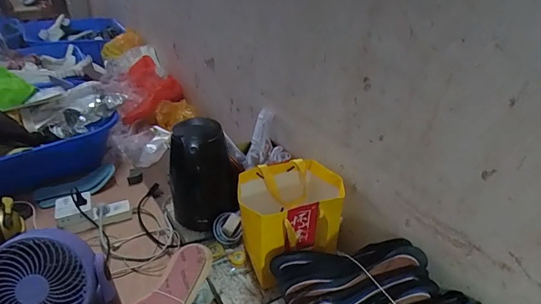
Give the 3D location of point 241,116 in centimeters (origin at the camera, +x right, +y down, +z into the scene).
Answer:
(-9.0, -11.2, 119.0)

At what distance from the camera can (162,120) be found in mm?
1424

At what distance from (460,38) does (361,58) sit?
0.194 m

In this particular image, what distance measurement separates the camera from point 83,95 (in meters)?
1.201

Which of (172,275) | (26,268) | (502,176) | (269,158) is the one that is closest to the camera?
(502,176)

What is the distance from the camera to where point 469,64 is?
50.6 cm

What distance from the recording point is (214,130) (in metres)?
0.834

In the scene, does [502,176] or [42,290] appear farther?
[42,290]

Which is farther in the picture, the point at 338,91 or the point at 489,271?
the point at 338,91

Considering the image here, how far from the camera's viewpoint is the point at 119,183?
1116mm

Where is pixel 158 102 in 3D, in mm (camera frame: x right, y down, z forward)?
(-425, -186, 1434)

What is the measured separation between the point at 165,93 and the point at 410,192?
1033 mm

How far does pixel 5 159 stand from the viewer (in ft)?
3.214

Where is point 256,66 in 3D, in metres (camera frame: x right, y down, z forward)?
(-0.040, -0.244, 1.084)

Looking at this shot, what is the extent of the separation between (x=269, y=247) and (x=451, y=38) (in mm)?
470

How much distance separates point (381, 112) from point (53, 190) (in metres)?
0.929

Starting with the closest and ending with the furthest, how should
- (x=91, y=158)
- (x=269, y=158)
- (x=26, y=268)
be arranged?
1. (x=26, y=268)
2. (x=269, y=158)
3. (x=91, y=158)

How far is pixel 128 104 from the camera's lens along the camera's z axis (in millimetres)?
1440

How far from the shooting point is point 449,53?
525 mm

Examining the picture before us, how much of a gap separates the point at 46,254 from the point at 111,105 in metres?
0.632

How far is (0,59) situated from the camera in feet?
4.765

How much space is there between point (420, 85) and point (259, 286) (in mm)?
505

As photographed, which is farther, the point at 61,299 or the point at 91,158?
the point at 91,158
